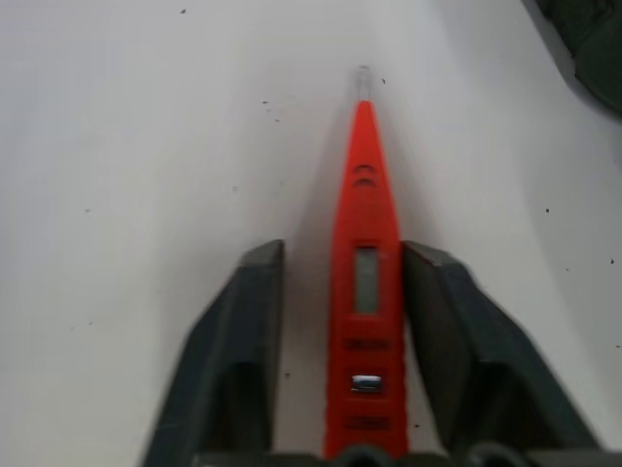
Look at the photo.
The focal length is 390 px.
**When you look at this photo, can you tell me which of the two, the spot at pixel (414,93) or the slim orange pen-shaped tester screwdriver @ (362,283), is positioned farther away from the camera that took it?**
spot at pixel (414,93)

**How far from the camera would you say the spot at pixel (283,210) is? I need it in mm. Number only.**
110

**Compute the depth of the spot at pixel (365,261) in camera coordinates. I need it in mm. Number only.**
90

